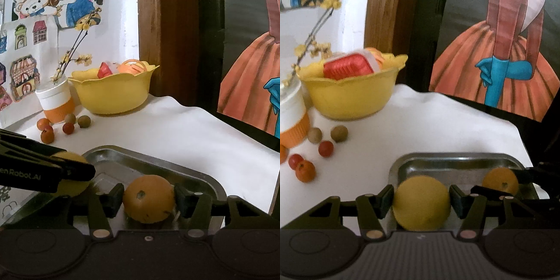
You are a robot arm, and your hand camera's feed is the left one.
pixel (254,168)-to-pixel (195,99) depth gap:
16.1 inches.
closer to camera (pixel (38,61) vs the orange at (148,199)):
The orange at (148,199).
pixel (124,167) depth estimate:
8.6 inches.
